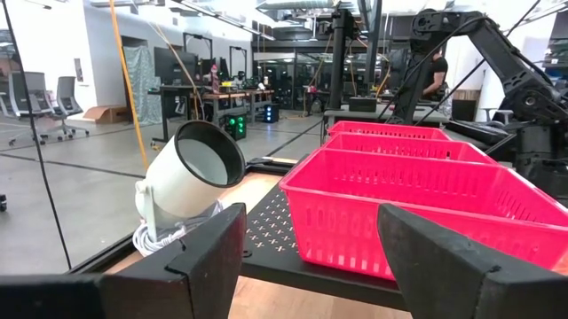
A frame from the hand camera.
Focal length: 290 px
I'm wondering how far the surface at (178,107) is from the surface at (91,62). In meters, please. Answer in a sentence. Between the surface at (91,62) and the surface at (178,107), the distance is 1.63 metres.
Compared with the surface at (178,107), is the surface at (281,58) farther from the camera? yes
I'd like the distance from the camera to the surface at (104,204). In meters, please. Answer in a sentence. The estimated depth of the surface at (104,204) from the camera is 2.62 metres.
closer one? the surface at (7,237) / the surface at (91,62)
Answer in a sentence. Between the surface at (7,237) and the surface at (91,62), the one more in the foreground is the surface at (7,237).
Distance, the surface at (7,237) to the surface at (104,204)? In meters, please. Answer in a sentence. A straight line from the surface at (7,237) to the surface at (104,204) would be 0.67 metres long.
